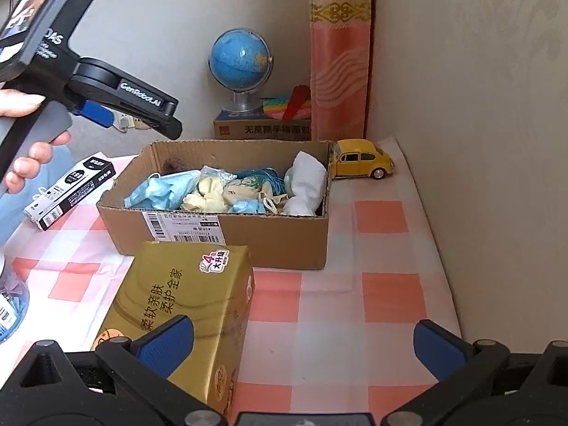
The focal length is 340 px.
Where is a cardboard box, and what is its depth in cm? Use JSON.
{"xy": [279, 242], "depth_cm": 29.7}
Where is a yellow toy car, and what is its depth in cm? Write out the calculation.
Position in the image: (356, 157)
Endpoints: (362, 176), (363, 139)
Size in the image = √((363 − 362)² + (176 − 139)²) = 37 px
Physical size ≈ 4.9 cm
Distance = focal length × physical size / size in the image = 340 × 4.9 / 37 = 45.0 cm
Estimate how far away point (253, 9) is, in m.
0.98
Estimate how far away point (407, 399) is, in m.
0.22
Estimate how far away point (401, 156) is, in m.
0.49
